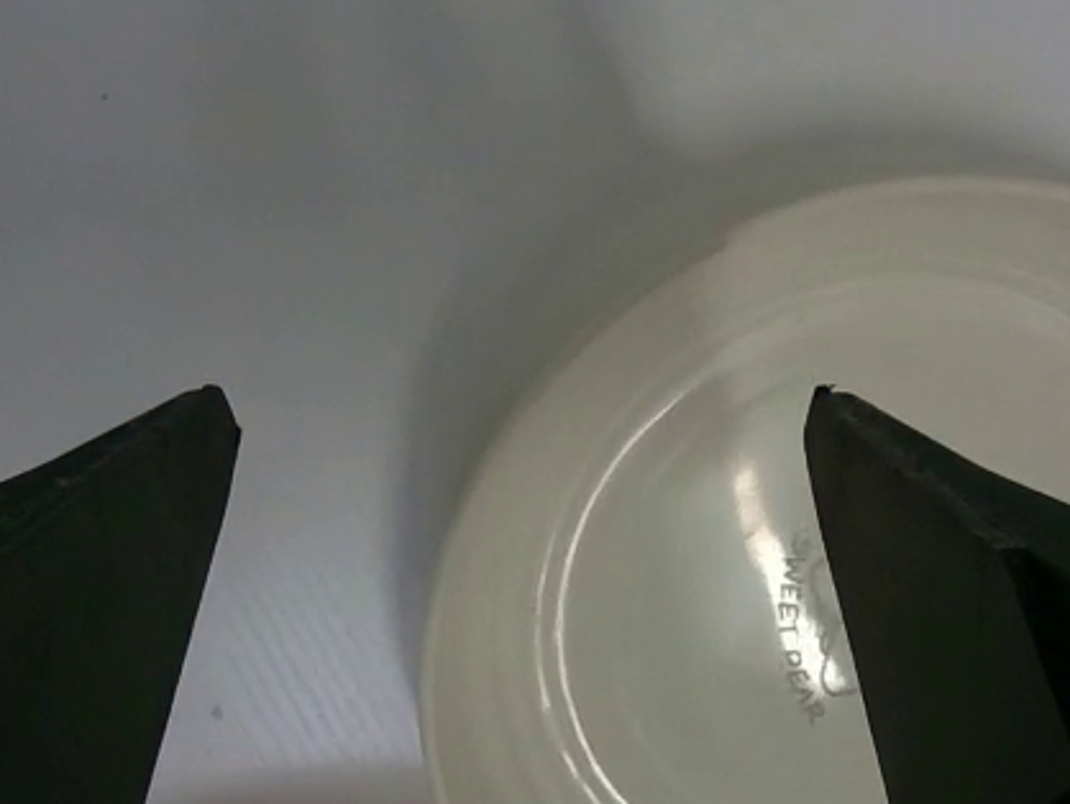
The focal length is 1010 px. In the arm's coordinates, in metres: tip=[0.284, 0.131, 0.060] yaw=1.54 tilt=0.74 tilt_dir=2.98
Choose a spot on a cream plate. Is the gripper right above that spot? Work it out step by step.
Cream plate: at (648, 733)
Going straight down, the gripper lands at: (494, 343)
Offset right in the image: about 0.031 m
Offset up in the image: about -0.087 m
Image right, in the arm's axes = (cos(yaw), sin(yaw)) = (cos(1.54), sin(1.54)) = (0.031, 1.000)
Image up, in the arm's axes = (-sin(yaw), cos(yaw)) = (-1.000, 0.031)
Move = offset right * image right + offset up * image up = 0.031 * (0.031, 1.000) + (-0.087) * (-1.000, 0.031) = (0.088, 0.028) m
New position = tip + move = (0.284, 0.131) + (0.088, 0.028) = (0.372, 0.159) m
Distance to move = sqrt(0.088^2 + 0.028^2) = 0.092 m
Lined up (within 0.02 m)? 0.092 >= 0.02, so no
